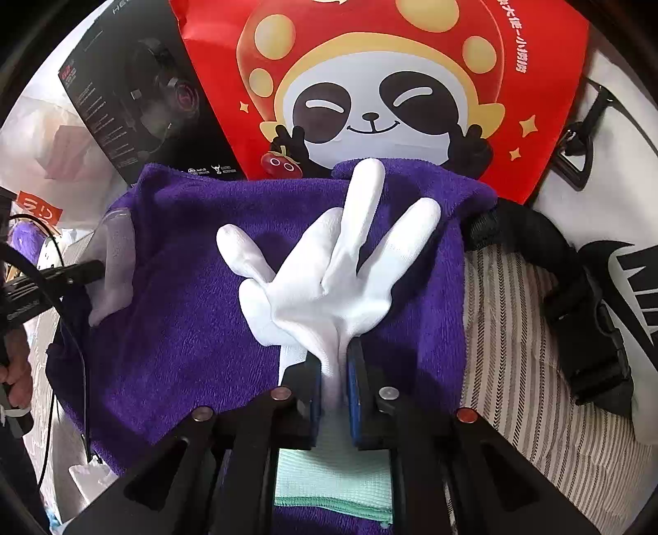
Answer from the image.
(1) please estimate depth for the spot at pixel (x=300, y=437)
I need it in centimetres. Tell me briefly.
Solution: The depth is 6.1 centimeters.
(2) am i right that the red panda bag at pixel (x=370, y=82) is further from camera than the folded pale green cloth at pixel (x=329, y=482)
Yes or no?
Solution: Yes
(3) Verify: the purple towel at pixel (x=185, y=329) has smaller depth from the camera than the spot at pixel (x=336, y=351). Yes or no?
Solution: No
(4) Find the depth of the spot at pixel (x=179, y=400). I need it in centimetres. Tell me briefly.
Solution: Around 12.4 centimeters.
(5) Tell me how far into the scene the spot at pixel (x=282, y=268) sits, measured from the camera. I need it in centimetres. Tell me briefly.
Solution: It's about 12.3 centimeters away.
